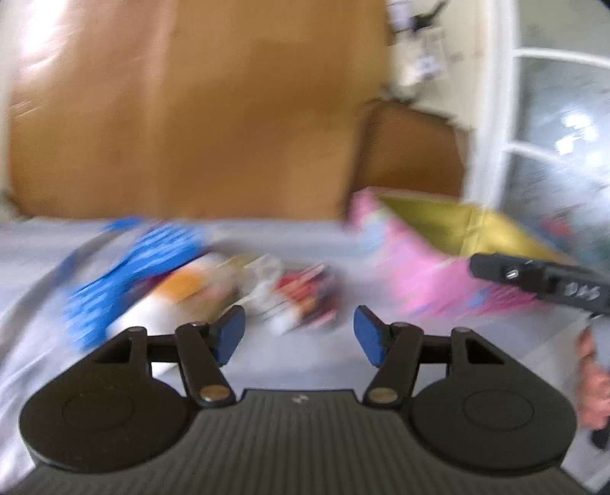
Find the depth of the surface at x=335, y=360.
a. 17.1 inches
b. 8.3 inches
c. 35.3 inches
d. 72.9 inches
b
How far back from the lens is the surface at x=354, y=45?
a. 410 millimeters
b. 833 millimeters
a
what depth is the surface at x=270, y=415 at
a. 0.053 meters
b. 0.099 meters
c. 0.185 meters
a
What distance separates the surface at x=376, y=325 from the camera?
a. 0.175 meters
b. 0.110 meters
b
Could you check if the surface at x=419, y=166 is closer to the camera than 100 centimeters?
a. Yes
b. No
a
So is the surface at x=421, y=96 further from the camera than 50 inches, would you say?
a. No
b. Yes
a
